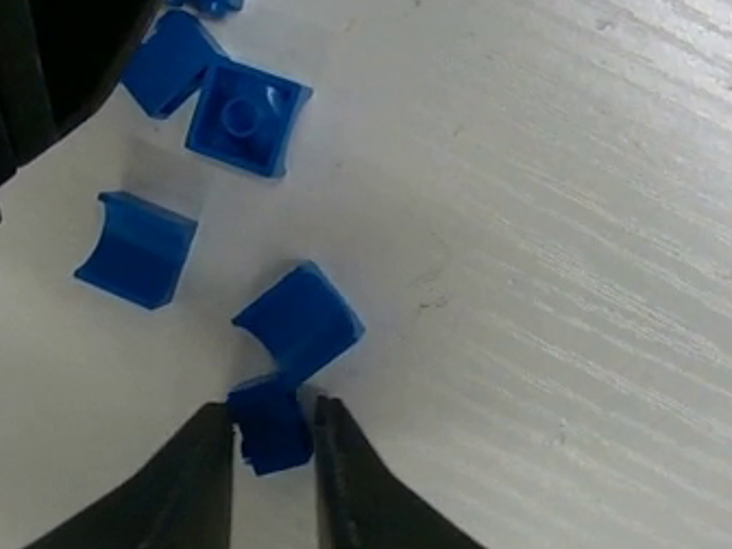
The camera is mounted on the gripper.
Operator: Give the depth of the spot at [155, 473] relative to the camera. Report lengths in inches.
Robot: 4.1
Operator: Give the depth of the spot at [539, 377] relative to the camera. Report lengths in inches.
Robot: 5.7
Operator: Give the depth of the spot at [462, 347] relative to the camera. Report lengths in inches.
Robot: 5.7
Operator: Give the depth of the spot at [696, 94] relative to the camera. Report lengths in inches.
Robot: 5.3
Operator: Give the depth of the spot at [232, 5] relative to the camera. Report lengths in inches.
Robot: 5.5
